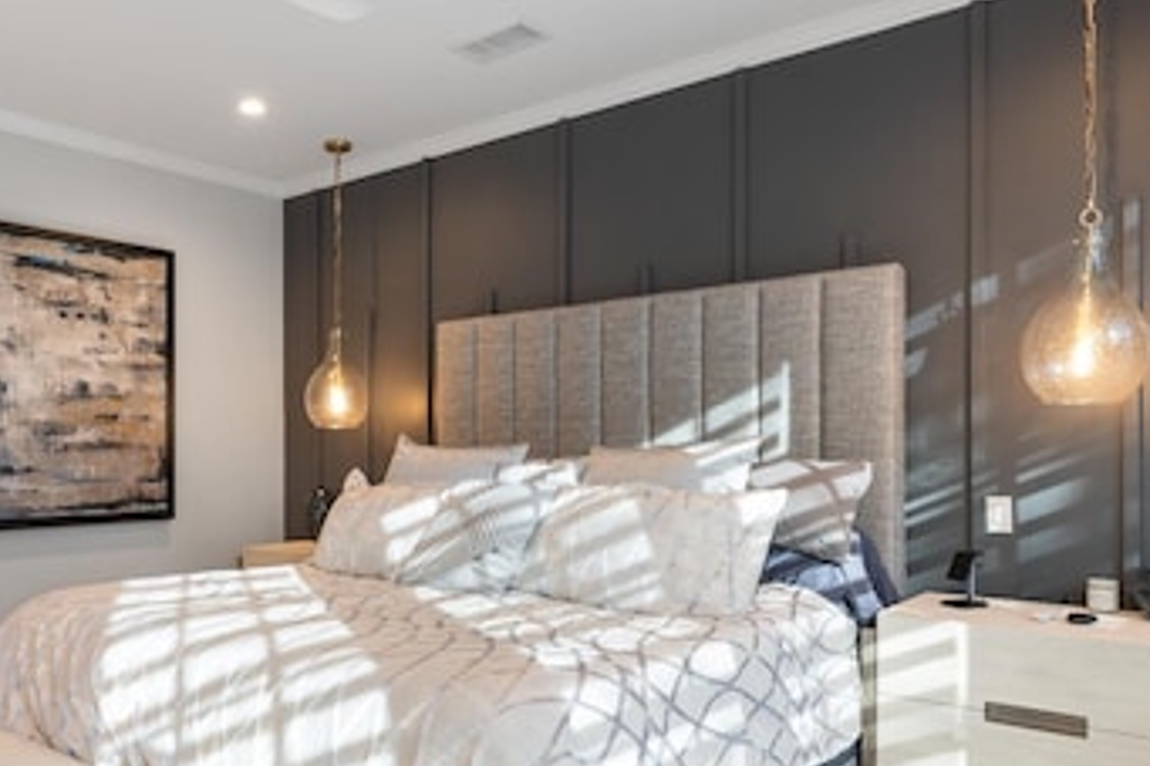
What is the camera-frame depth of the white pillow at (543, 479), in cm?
352.9
